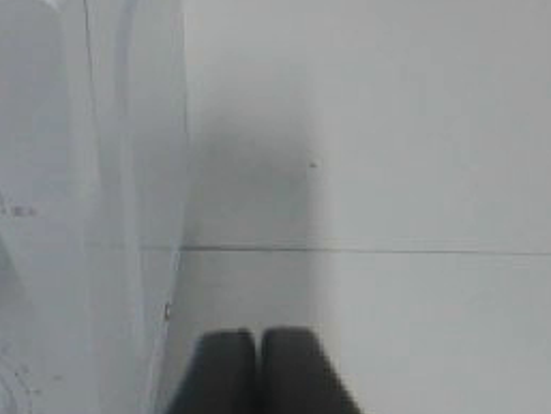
### How far is the spot at pixel <335, 3> away from the spot at pixel <290, 48> (meters)? A rough figure will do. Just the number.
0.10

### Compare the spot at pixel <290, 48> with the spot at pixel <230, 239>: which one is closer to the camera?
spot at pixel <230, 239>

### Do you think the spot at pixel <243, 374> or the spot at pixel <376, 316> is closer to the camera?
spot at pixel <243, 374>

### I want to know how far the spot at pixel <530, 181> is from the camera. In meters, please. A rough figure will do. Just the number.
0.67

### I'm wondering how far the spot at pixel <530, 181> is from the spot at pixel <230, 239>. In meters, please. A rough figure will do. Just the number.
0.19

### Is the spot at pixel <322, 142> more than 0.47 metres from where the picture was taken?
yes

### Report the depth value at the spot at pixel <335, 3>. In meters, please. A rough figure will do. Just the number.
0.90

